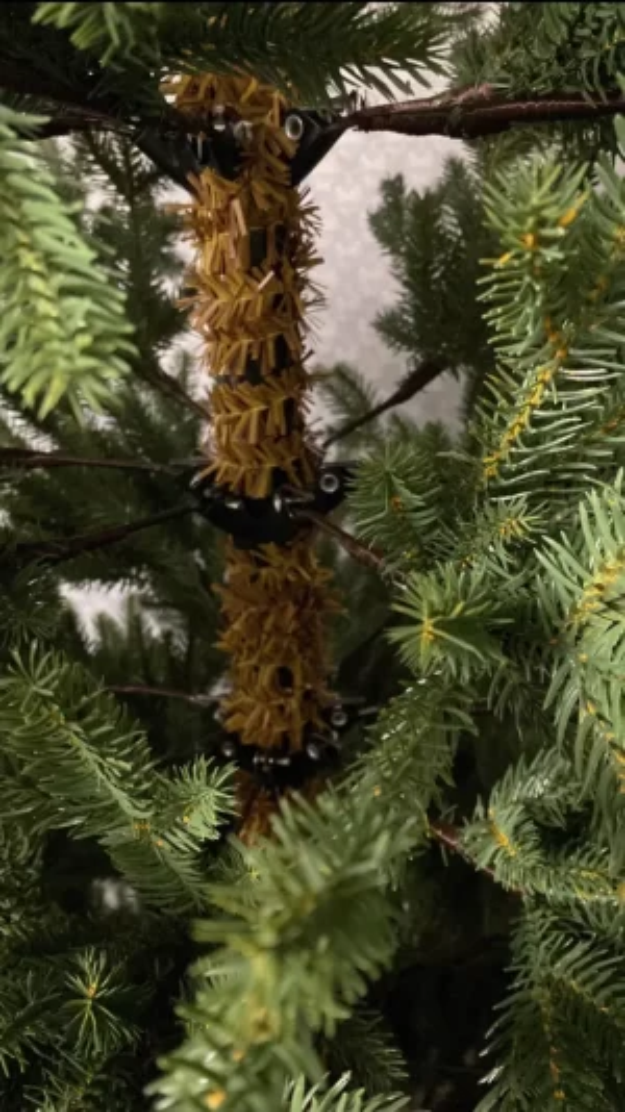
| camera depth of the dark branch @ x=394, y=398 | 109.3 centimeters. |
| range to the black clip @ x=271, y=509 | 90.9 centimeters. |
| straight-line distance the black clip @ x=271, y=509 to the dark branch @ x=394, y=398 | 21.4 centimeters. |
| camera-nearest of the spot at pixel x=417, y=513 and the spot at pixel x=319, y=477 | The spot at pixel x=417, y=513. |
